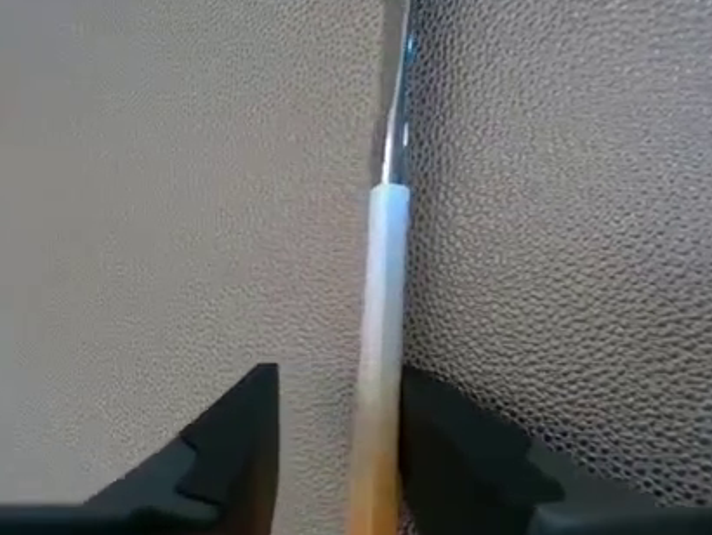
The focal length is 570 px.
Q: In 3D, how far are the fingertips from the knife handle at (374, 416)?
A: 12 millimetres
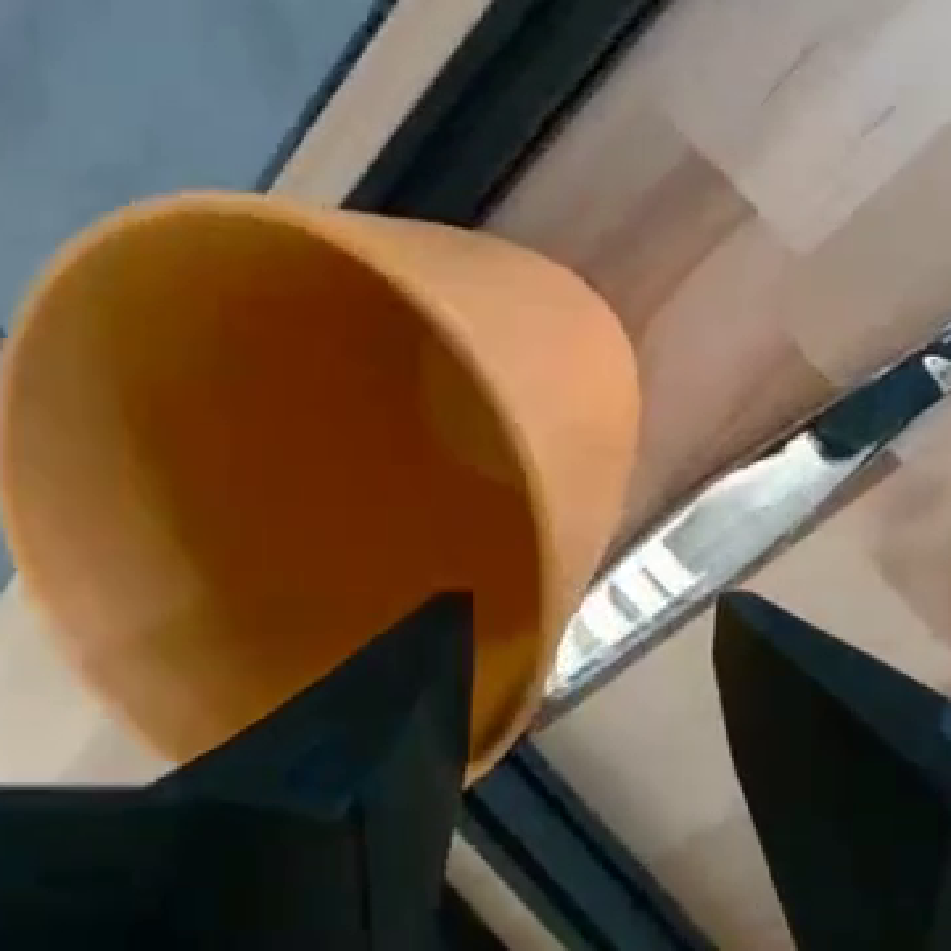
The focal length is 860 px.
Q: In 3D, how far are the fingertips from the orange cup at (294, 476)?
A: 70 millimetres
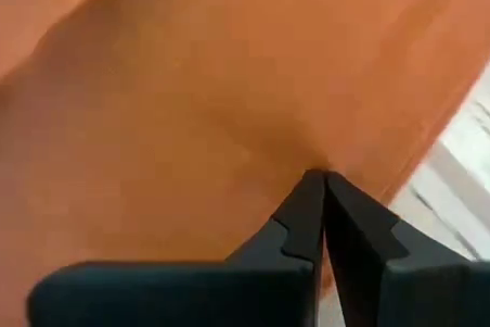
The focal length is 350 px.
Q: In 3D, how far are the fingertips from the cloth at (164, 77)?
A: 63 millimetres
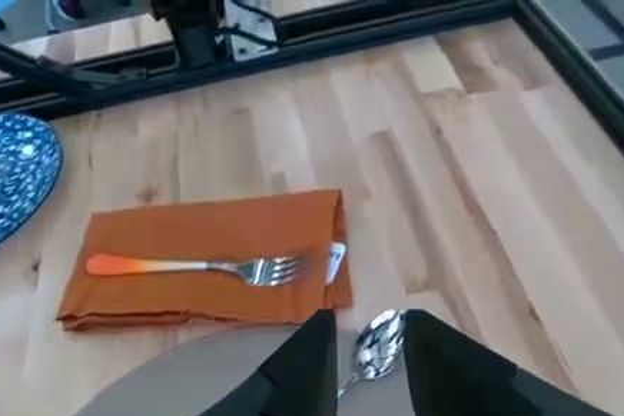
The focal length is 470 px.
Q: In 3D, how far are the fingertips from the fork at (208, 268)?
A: 290 millimetres
